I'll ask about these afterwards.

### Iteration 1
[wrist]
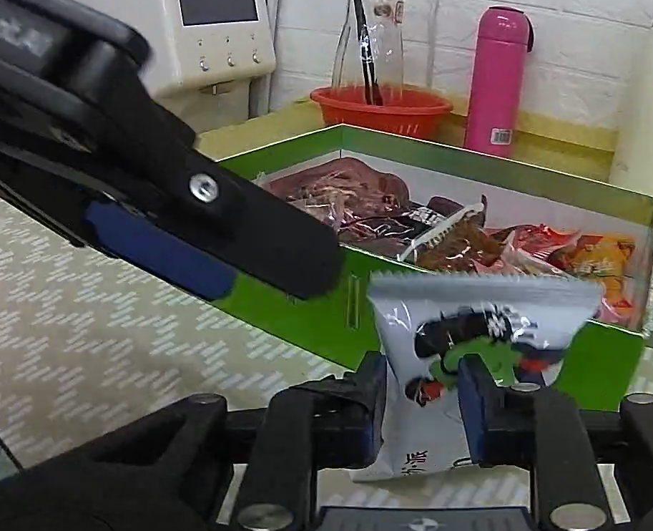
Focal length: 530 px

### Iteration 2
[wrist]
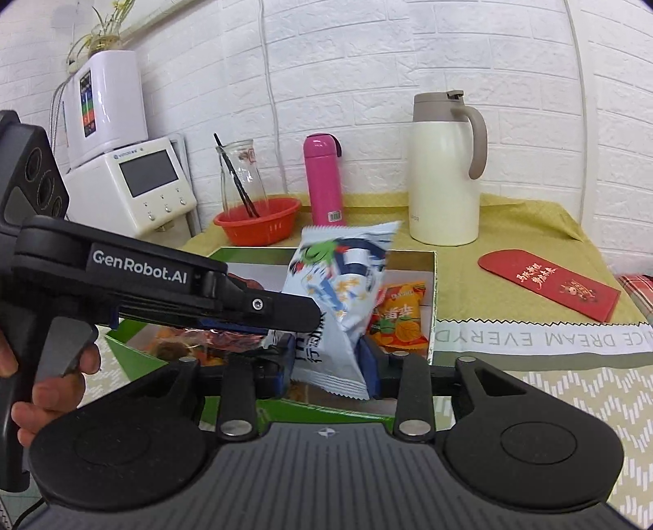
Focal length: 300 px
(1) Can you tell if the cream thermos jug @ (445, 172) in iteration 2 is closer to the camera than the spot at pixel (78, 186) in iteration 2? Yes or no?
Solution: Yes
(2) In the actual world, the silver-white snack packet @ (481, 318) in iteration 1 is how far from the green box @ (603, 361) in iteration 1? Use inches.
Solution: 4.0 in
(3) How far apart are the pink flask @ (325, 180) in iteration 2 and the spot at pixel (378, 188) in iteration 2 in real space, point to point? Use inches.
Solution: 5.0 in
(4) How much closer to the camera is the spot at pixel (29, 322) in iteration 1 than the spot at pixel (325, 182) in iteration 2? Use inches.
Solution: 10.7 in
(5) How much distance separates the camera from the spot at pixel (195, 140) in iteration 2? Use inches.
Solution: 28.5 in
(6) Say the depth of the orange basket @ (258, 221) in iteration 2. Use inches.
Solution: 21.5 in
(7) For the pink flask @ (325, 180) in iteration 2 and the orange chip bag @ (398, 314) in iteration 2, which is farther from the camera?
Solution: The pink flask
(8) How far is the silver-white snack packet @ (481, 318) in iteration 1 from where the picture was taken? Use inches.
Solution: 5.0 in
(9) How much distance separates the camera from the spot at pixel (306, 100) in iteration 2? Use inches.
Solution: 23.2 in
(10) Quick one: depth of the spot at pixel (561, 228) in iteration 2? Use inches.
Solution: 18.2 in
